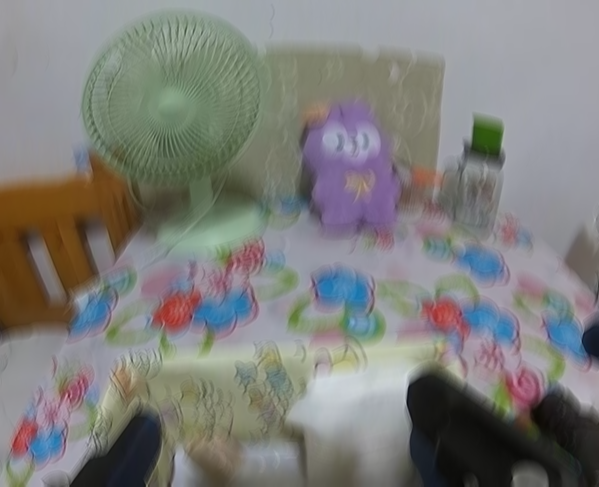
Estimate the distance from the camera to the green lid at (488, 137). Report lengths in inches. Roughly 19.9 inches
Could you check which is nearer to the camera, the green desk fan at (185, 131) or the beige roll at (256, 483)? The beige roll
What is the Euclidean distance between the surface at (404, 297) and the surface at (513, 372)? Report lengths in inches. Roughly 6.0 inches
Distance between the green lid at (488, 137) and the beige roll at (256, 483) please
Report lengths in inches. Roughly 22.0 inches
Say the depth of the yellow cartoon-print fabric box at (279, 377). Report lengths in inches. Roughly 7.6 inches
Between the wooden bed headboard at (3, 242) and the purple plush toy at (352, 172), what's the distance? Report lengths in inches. Roughly 28.7 inches
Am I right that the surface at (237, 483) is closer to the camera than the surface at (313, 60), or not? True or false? True
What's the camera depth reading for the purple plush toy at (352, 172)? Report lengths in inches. Roughly 21.0 inches
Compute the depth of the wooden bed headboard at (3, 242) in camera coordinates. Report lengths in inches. Roughly 23.7 inches
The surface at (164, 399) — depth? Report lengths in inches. Roughly 7.6 inches
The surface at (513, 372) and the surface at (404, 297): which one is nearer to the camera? The surface at (513, 372)
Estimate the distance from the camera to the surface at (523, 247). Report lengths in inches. Roughly 20.8 inches
